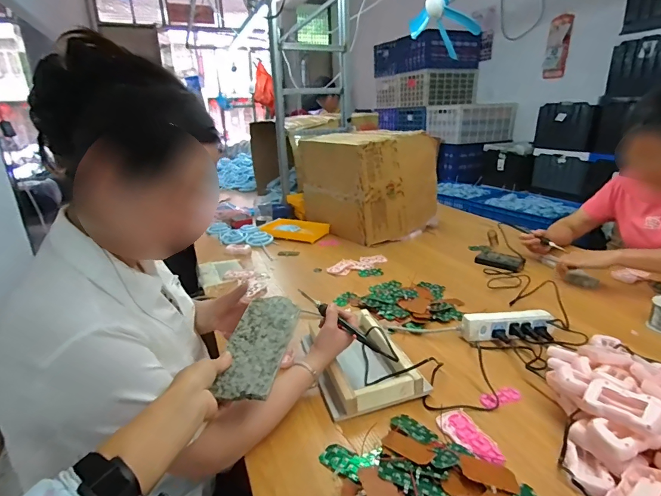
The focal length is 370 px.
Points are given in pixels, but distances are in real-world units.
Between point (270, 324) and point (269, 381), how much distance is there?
0.098 meters

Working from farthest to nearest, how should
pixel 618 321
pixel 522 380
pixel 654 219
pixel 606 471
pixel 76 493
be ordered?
pixel 654 219
pixel 618 321
pixel 522 380
pixel 606 471
pixel 76 493

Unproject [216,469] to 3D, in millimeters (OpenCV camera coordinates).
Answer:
(-152, 296, 498)

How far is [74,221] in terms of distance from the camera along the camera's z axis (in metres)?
0.480

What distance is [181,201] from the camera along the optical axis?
496 millimetres

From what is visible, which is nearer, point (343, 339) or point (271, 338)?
point (271, 338)

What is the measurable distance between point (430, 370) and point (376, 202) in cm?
71.7

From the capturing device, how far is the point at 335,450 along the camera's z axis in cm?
54.3

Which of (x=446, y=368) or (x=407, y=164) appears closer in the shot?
(x=446, y=368)

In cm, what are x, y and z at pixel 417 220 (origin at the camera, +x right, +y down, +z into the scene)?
(33.4, -10.6, 142.5)

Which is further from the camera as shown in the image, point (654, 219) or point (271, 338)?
point (654, 219)

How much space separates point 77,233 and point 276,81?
4.569 feet

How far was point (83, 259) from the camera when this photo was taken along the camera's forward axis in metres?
0.477

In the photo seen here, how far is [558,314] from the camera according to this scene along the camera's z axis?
0.852m

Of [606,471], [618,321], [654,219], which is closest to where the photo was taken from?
[606,471]

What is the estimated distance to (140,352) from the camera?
464 millimetres

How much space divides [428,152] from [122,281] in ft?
3.759

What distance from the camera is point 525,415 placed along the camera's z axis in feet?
2.137

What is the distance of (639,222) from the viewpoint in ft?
3.765

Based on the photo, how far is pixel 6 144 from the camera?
2.078 metres

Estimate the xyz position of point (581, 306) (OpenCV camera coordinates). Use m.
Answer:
(0.621, 0.144, 0.925)

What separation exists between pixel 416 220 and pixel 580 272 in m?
0.569

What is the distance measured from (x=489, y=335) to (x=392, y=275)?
36.9 centimetres
